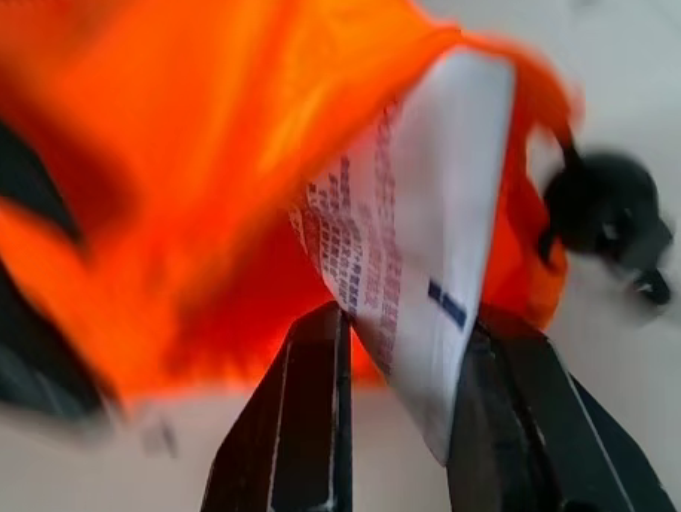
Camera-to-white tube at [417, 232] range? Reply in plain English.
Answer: The estimated depth of the white tube at [417, 232] from the camera is 0.073 m.
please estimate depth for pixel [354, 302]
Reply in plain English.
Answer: The picture puts pixel [354, 302] at a depth of 0.087 m.
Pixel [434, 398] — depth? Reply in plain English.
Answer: Pixel [434, 398] sits 0.078 m from the camera.
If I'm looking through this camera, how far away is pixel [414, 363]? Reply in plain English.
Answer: The depth of pixel [414, 363] is 0.079 m.
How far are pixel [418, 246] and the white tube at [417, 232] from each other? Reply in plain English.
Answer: The actual distance between pixel [418, 246] and the white tube at [417, 232] is close to 0.002 m.
